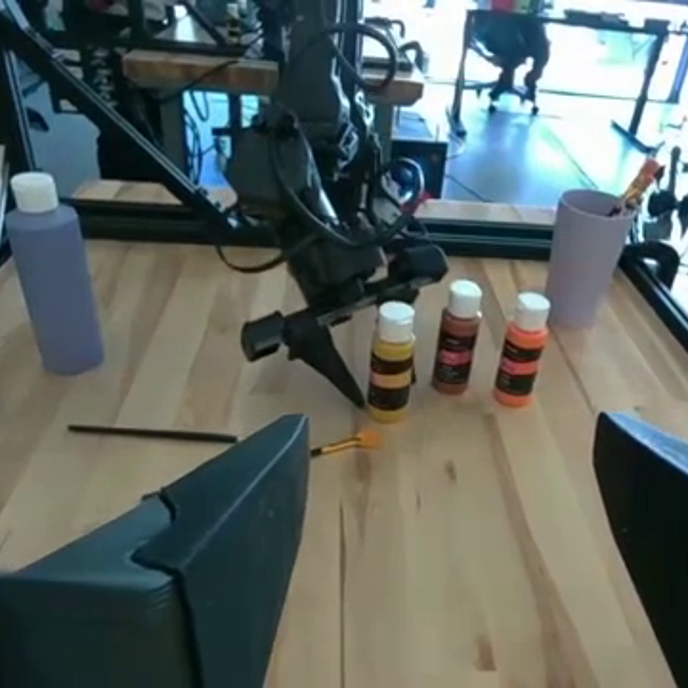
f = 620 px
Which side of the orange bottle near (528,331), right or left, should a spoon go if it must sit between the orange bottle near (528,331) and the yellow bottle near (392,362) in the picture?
left

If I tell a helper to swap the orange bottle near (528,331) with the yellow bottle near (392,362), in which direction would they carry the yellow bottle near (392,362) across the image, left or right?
right

